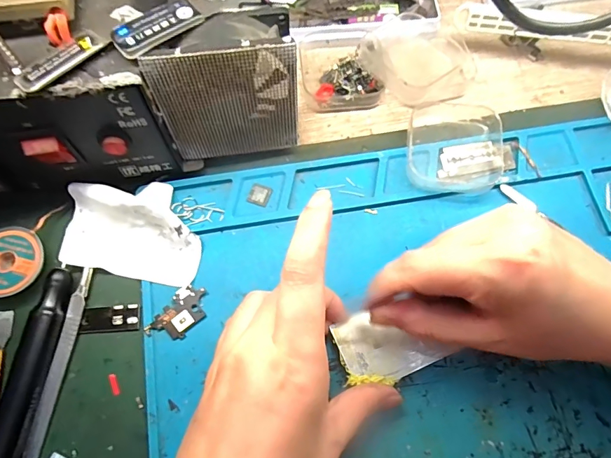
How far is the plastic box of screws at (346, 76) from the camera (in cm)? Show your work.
Endpoints: (299, 82), (381, 83)
Real size ≈ 6.2 cm
Apparent size = √((381 − 299)² + (83 − 82)²) = 82 px
Focal length ≈ 400 px
Distance from the camera = focal length × real size ÷ apparent size = 400 × 6.2 ÷ 82 = 30.2 cm
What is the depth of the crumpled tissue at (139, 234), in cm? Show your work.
Endpoints: (59, 250), (202, 250)
Real size ≈ 9.1 cm
Apparent size = 202 − 59 = 143 px
Distance from the camera = focal length × real size ÷ apparent size = 400 × 9.1 ÷ 143 = 25.5 cm
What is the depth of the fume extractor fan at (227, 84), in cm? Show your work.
Endpoints: (139, 70), (297, 70)
Real size ≈ 9.7 cm
Apparent size = 297 − 139 = 158 px
Distance from the camera = focal length × real size ÷ apparent size = 400 × 9.7 ÷ 158 = 24.6 cm
